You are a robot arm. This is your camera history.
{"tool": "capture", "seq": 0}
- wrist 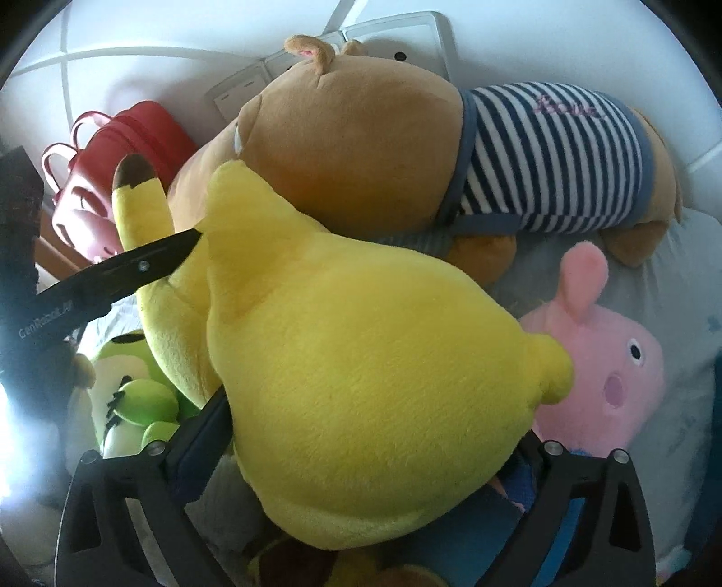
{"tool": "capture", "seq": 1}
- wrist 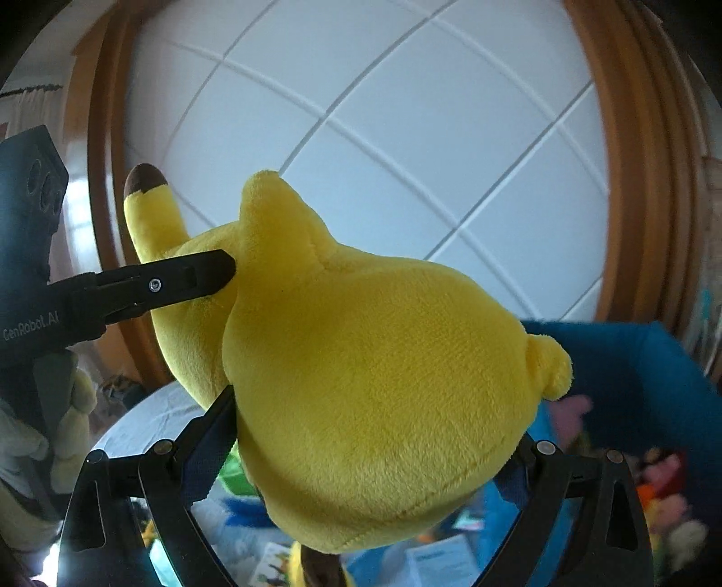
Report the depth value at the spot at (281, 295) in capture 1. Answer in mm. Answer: I'd estimate 101mm.
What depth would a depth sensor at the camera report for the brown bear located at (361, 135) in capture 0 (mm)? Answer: About 125mm from the camera.
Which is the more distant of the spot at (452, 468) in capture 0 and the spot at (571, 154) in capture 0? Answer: The spot at (571, 154) in capture 0 is farther.
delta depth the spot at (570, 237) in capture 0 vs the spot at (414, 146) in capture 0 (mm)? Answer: 43mm more distance.
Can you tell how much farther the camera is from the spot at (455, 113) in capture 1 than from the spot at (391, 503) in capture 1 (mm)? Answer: Around 441mm, I think.
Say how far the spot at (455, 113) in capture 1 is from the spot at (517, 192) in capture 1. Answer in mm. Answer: 241mm or so.
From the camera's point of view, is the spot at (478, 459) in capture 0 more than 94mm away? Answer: Nope.
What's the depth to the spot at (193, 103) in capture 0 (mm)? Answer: Somewhere near 222mm.
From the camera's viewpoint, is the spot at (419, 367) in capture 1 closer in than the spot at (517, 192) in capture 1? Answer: Yep.
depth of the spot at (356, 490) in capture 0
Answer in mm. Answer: 64mm.
